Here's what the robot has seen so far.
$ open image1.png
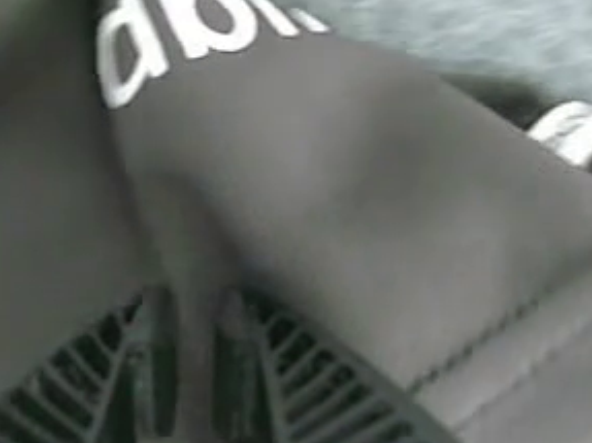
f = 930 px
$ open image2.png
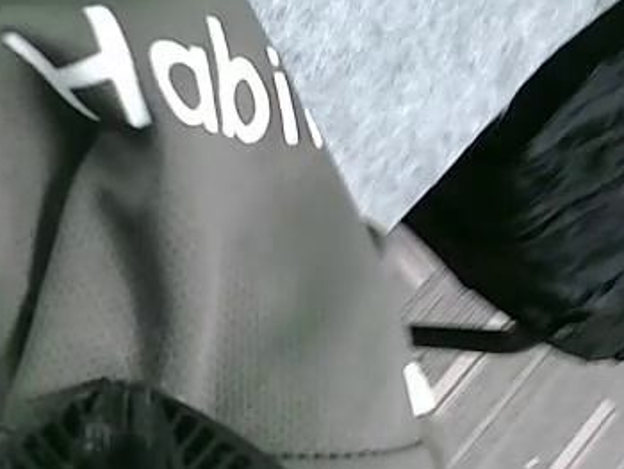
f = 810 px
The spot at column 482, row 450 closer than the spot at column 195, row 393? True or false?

False

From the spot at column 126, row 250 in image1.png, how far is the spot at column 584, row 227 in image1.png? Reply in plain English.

Roughly 2.8 inches in a straight line.

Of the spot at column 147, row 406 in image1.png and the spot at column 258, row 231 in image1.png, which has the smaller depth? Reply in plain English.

The spot at column 147, row 406 in image1.png, I think.

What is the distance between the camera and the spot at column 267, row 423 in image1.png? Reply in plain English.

Somewhere near 4.2 inches.

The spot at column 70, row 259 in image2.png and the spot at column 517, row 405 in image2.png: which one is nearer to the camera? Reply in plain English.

The spot at column 70, row 259 in image2.png is nearer the lens.

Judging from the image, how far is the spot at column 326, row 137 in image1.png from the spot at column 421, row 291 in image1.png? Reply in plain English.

The distance is about 1.0 inches.

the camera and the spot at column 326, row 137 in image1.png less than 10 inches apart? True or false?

True

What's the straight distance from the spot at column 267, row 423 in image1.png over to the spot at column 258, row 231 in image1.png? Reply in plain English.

It comes to 1.5 inches.

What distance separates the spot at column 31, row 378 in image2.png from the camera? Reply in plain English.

Around 4.7 inches.

